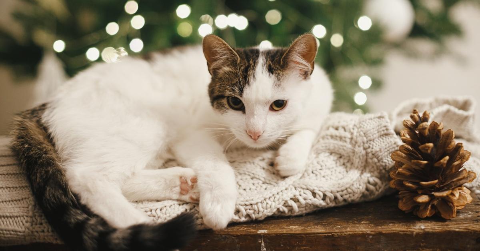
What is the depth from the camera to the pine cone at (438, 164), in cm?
56.2
